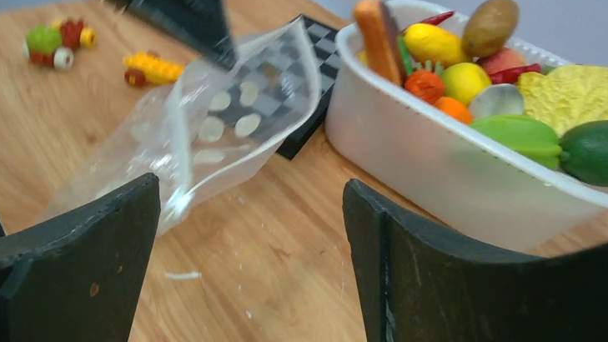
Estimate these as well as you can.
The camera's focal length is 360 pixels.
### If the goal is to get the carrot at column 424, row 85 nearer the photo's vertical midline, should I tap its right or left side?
right

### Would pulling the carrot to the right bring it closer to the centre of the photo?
no

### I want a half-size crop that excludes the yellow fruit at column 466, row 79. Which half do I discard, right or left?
right

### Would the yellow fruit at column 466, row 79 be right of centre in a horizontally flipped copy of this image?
no

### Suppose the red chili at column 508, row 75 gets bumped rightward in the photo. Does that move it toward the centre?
no

